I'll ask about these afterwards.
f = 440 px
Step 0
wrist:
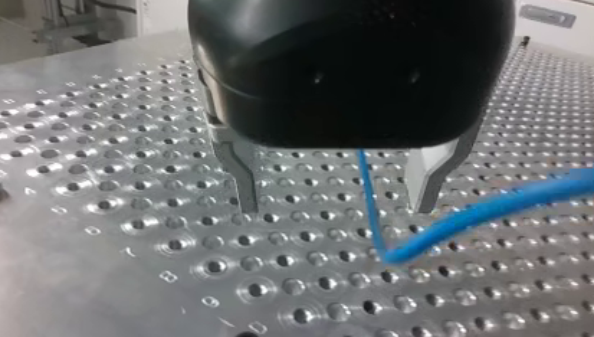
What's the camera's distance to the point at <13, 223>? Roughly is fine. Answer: 7 inches.
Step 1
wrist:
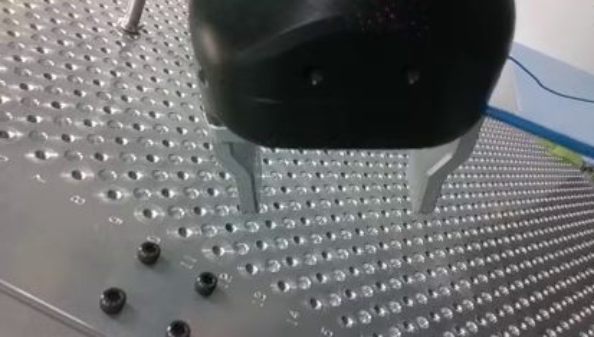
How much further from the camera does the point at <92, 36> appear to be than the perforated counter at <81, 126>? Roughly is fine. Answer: 3 inches.
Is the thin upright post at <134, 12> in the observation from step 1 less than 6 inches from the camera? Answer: No.
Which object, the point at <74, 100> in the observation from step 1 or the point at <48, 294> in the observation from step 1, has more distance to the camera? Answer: The point at <74, 100> in the observation from step 1.
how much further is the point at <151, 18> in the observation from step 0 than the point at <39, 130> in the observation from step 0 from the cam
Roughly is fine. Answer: 54 inches.
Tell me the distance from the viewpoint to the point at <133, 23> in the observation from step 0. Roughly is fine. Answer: 77 inches.
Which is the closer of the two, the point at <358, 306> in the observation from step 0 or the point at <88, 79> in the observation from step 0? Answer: The point at <358, 306> in the observation from step 0.
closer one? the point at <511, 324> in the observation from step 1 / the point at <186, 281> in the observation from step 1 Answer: The point at <186, 281> in the observation from step 1.
